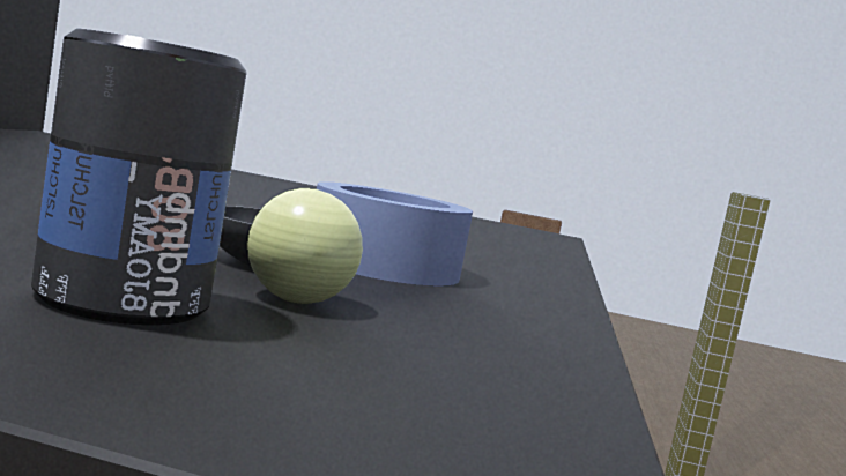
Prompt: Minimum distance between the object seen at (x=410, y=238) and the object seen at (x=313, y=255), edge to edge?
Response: 8.2 cm.

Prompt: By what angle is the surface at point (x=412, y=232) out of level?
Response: 90°.

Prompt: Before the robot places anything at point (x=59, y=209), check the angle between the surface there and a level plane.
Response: 90°.

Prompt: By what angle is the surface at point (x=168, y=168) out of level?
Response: 90°.

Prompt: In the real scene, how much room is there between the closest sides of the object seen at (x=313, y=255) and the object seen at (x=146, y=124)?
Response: 2.9 cm.

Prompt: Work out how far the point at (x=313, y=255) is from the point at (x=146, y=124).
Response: 11.0 cm.

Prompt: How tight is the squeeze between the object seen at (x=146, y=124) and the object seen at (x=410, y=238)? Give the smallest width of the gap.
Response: 15.7 cm.

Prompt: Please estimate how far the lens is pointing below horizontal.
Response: 7°.

